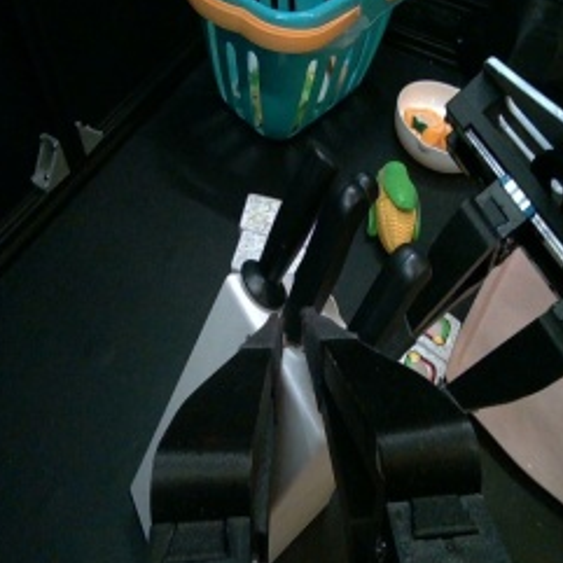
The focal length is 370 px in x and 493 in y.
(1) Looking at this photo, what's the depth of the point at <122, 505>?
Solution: approx. 22.4 centimeters
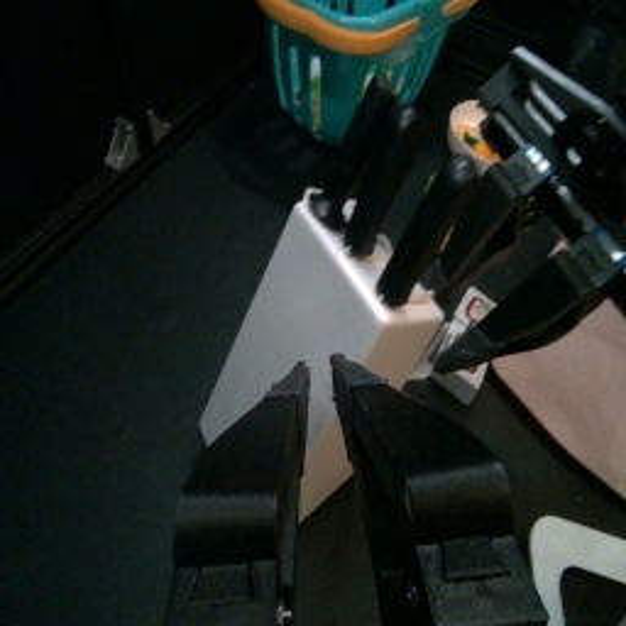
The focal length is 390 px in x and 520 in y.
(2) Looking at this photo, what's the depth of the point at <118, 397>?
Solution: approx. 27.9 centimeters
